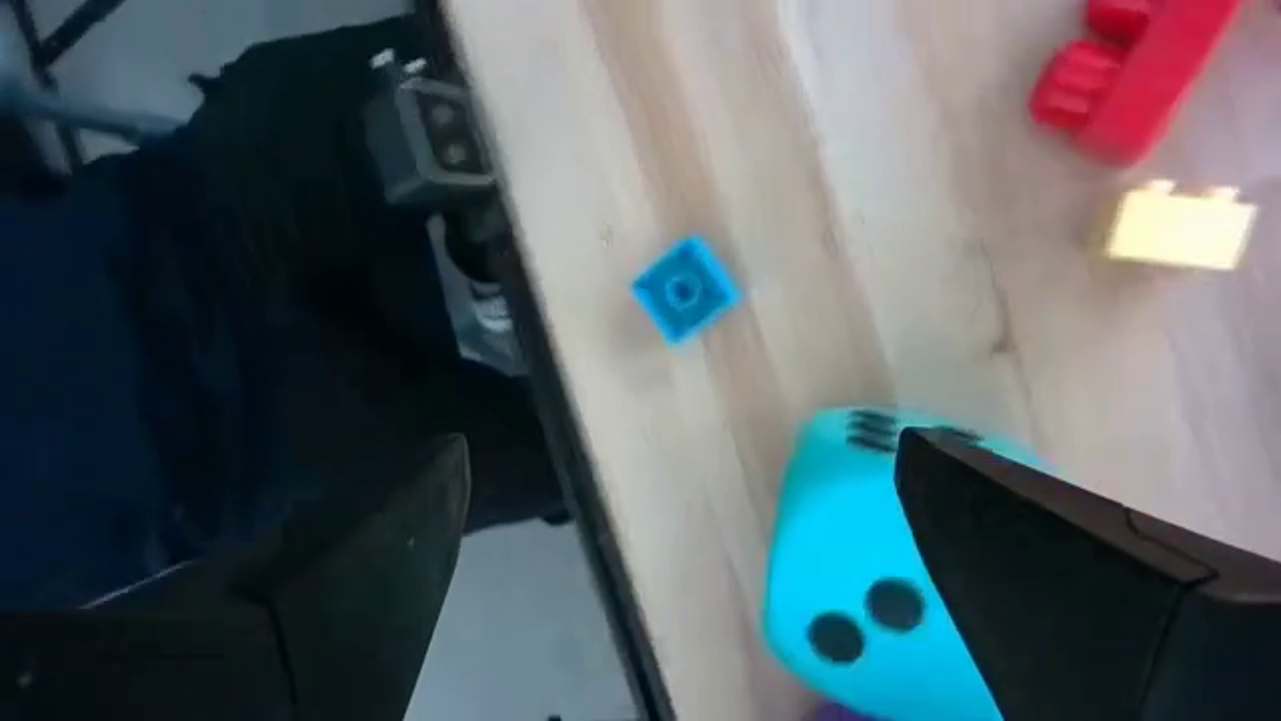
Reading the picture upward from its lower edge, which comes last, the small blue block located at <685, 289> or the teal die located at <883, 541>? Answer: The small blue block
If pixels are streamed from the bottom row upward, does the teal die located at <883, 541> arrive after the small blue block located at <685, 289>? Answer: No
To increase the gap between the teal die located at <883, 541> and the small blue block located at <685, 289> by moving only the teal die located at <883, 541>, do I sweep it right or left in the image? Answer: Right
